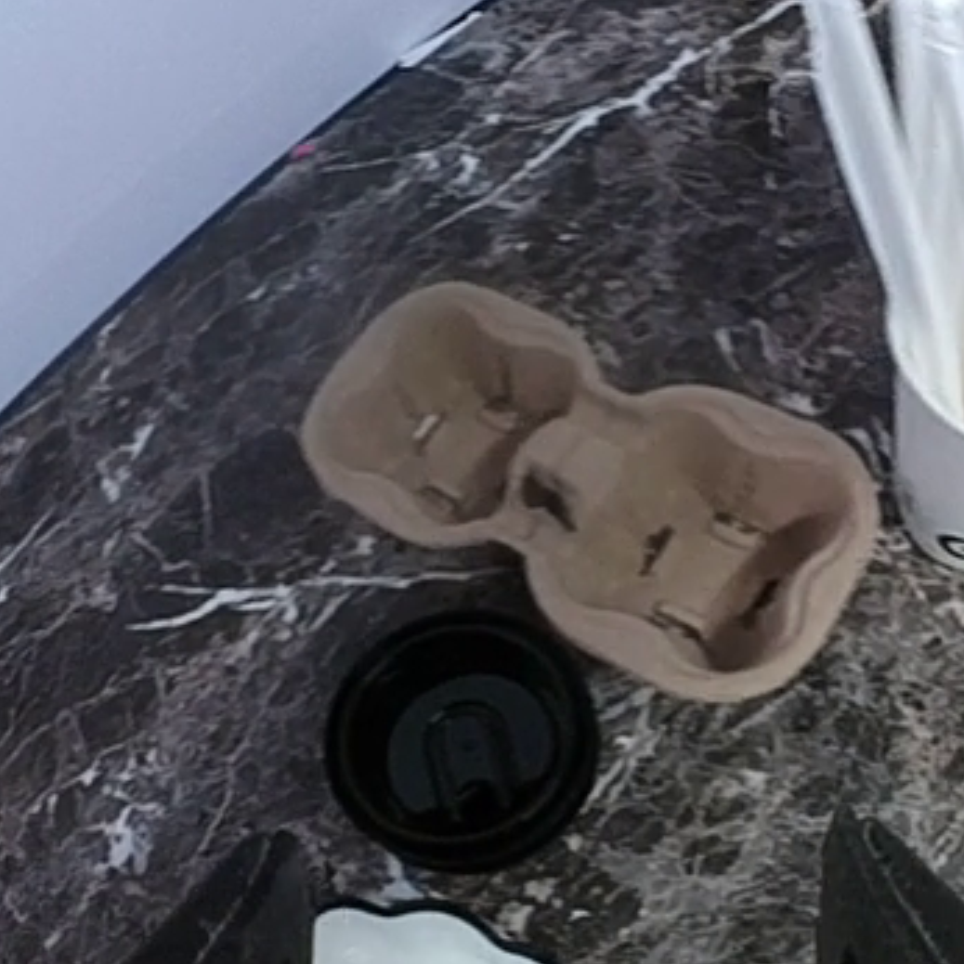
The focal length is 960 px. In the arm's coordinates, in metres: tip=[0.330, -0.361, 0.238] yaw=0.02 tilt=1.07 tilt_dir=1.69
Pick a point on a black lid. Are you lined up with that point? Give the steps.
Black lid: at (463, 717)
Going straight down, the gripper lands at: (691, 948)
Error right in the image ≈ -0.072 m
Error up in the image ≈ 0.082 m
Image right, in the arm's axes = (cos(yaw), sin(yaw)) = (cos(0.02), sin(0.02)) = (1.000, 0.020)
Image up, in the arm's axes = (-sin(yaw), cos(yaw)) = (-0.020, 1.000)
Move = error right × image right + error up × image up = -0.072 × (1.000, 0.020) + 0.082 × (-0.020, 1.000) = (-0.074, 0.081) m
New position = tip + move = (0.330, -0.361) + (-0.074, 0.081) = (0.256, -0.280) m
Distance to move = √((-0.074)² + 0.081²) = 0.110 m
Lined up (within 0.02 m)? 0.110 ≥ 0.02, so no
